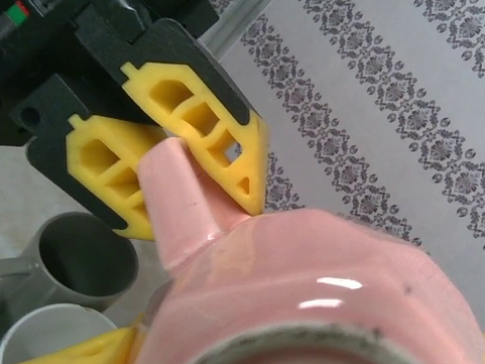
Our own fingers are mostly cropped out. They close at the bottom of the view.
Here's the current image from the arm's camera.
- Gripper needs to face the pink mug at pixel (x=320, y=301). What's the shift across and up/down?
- right 0.2 centimetres, up 3.1 centimetres
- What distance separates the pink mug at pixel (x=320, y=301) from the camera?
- 6.2 centimetres
